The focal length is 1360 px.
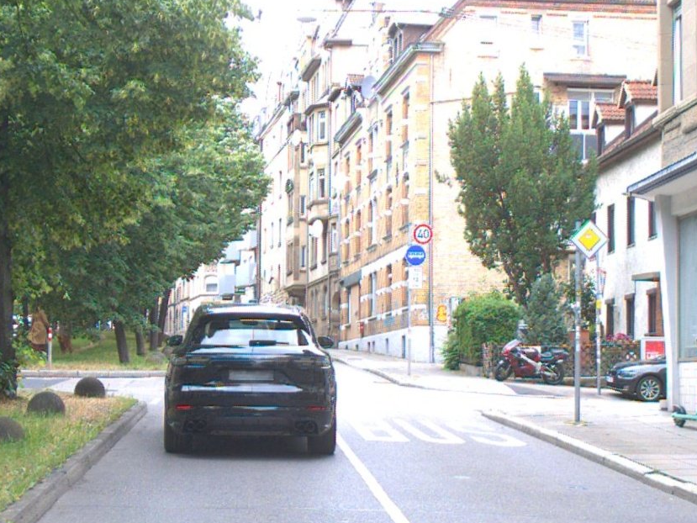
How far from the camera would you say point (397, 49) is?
5850 centimetres

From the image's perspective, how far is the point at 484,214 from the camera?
42960 mm

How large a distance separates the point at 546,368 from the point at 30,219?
793 inches

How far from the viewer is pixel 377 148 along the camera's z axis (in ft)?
210

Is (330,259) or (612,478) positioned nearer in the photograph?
(612,478)

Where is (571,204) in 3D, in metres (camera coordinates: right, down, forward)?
(6.99, -1.68, 43.31)

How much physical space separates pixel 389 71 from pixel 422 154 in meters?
9.06

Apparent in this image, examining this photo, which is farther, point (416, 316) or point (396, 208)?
point (396, 208)

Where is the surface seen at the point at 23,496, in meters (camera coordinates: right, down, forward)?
(-2.47, 1.70, 10.17)

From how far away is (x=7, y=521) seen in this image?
9.10m

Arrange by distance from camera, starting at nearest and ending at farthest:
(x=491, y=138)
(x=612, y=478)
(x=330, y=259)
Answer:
1. (x=612, y=478)
2. (x=491, y=138)
3. (x=330, y=259)

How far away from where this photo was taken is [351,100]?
71061mm

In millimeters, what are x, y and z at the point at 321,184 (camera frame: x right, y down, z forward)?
(-1590, -4200, 78217)

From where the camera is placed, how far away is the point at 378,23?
63405mm

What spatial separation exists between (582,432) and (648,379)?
16.3m

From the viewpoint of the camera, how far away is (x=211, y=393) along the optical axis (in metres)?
14.2

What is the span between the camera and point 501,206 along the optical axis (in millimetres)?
44096

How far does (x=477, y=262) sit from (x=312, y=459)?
129ft

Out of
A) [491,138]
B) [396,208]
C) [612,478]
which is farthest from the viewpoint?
[396,208]

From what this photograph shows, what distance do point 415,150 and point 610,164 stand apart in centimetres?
1032

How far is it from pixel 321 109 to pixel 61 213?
197ft

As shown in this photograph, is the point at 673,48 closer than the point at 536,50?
Yes

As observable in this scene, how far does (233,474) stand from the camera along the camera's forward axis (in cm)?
1333
